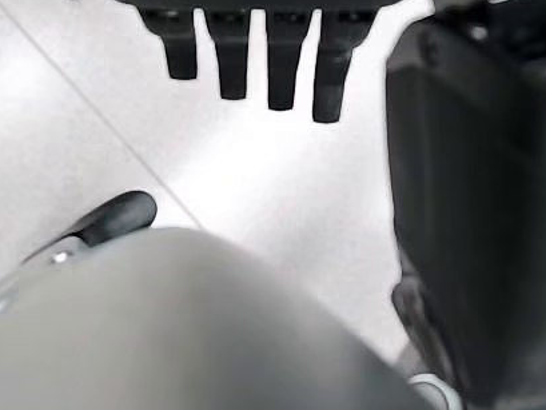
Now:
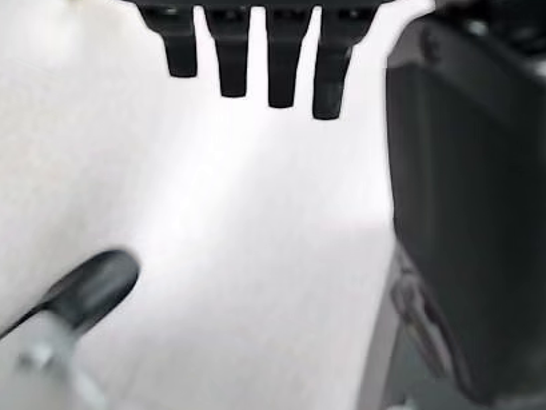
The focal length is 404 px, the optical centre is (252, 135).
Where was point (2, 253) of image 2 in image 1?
[186, 149]
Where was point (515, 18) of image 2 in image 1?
on the gripper
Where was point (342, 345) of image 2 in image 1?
hidden
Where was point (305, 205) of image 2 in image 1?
hidden
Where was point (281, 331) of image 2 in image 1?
[357, 278]
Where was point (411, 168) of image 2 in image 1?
on the gripper
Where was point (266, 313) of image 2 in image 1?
[350, 261]
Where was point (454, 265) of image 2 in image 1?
on the gripper
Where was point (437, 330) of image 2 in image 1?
on the gripper
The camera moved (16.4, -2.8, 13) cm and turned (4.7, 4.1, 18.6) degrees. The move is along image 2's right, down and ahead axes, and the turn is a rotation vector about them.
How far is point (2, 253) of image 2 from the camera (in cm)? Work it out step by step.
Match in image 1: (186, 149)
Lens distortion: small
With the camera's turn undone = (186, 149) rotated by (-4.7, -4.1, -18.6) degrees = (169, 208)
Disparity in x = 169 - 2 = 167 px
Pixels from centre = 169 - 252 = -83 px
Depth = (focal length * move right - pixels from centre * move ahead) / disparity = (404 * 16.4 - (-83) * 13) / 167 = (6625.6 - (-1079)) / 167 = 7704.6 / 167 = 46.1 cm
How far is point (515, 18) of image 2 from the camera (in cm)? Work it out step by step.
Match in image 1: it moves with the camera, so can't triangulate
Estimated depth ~ 5.6 cm
